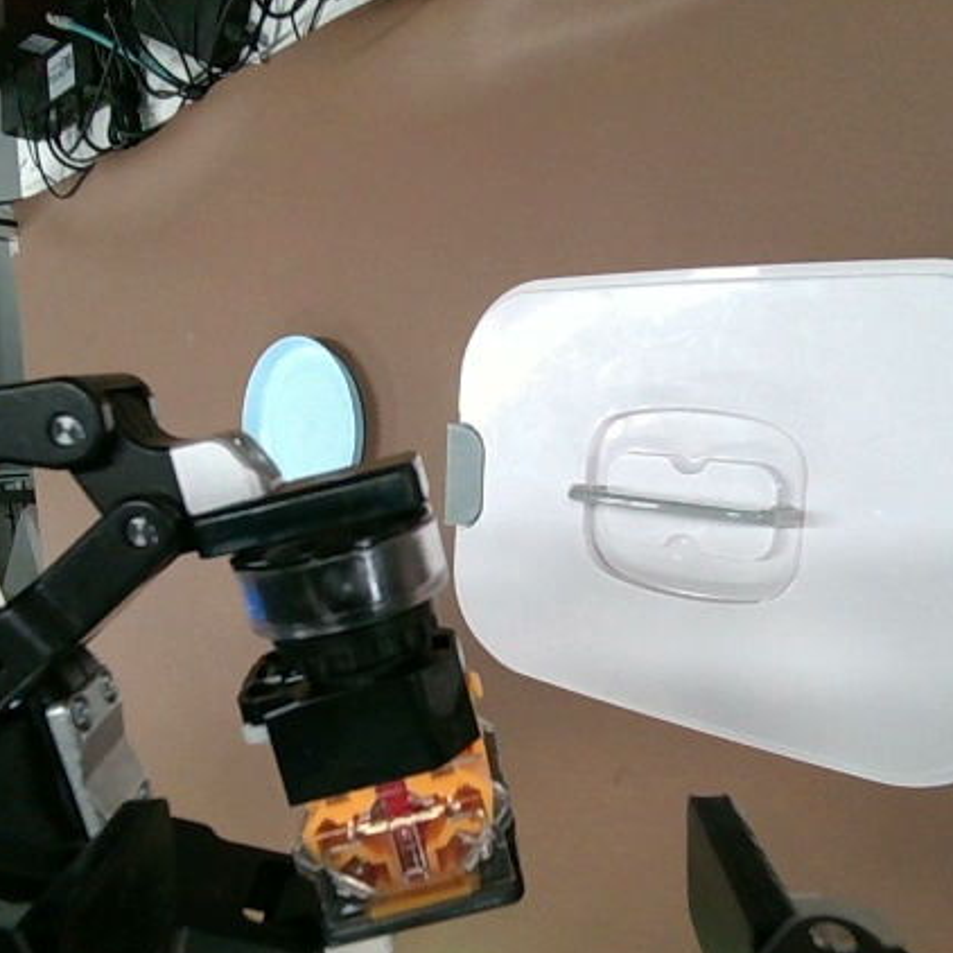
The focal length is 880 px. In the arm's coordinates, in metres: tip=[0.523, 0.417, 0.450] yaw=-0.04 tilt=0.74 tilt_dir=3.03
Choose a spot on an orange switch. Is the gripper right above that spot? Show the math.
Orange switch: at (405, 838)
Going straight down, the gripper lands at: (430, 813)
Gap right in the picture ~ 0.011 m, after correcting for the viewing angle (in raw pixels, the point is left of the landing spot)
Gap up in the picture ~ 0.004 m
Picture right, in the arm's axes = (cos(yaw), sin(yaw)) = (cos(-0.04), sin(-0.04)) = (0.999, -0.040)
Picture up, in the arm's axes = (-sin(yaw), cos(yaw)) = (0.040, 0.999)
Move = gap right * picture right + gap up * picture up = 0.011 * (0.999, -0.040) + 0.004 * (0.040, 0.999) = (0.011, 0.004) m
Goal = tip + move = (0.523, 0.417) + (0.011, 0.004) = (0.534, 0.421) m
Length of the move = sqrt(0.011**2 + 0.004**2) = 0.012 m
Lined up (within 0.02 m)? 0.012 < 0.02, so yes
